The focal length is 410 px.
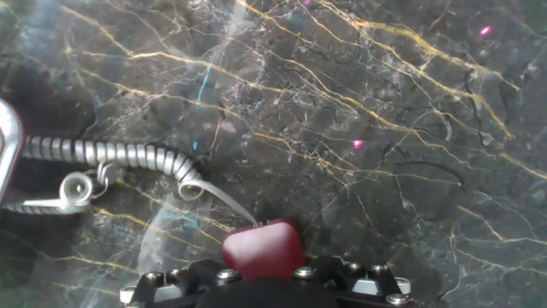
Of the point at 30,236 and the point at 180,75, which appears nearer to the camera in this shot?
the point at 180,75

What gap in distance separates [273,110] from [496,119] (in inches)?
5.06

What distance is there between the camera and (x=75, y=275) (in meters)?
0.269

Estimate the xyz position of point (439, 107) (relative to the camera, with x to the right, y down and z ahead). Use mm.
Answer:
(95, -27, 234)

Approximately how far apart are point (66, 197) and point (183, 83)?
8.3 cm

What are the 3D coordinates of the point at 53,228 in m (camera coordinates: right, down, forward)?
(-0.137, 0.047, 0.257)

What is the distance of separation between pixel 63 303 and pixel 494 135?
0.968ft

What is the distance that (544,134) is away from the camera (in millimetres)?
241

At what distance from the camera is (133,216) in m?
0.254

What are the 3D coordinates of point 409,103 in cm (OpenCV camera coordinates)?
(7.8, -2.9, 23.3)

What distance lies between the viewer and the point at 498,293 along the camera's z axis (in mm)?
280

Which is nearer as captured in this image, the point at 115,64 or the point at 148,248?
the point at 115,64

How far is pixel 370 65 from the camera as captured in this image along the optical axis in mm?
225

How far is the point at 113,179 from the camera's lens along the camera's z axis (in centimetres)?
22.7

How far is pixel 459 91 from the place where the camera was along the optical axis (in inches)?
9.10

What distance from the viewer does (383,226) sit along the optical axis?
260mm

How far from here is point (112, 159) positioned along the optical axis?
22.7cm

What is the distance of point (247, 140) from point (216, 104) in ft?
0.091

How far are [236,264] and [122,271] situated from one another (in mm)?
83

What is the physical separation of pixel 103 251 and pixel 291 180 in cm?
12.9

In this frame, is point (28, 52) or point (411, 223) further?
point (411, 223)
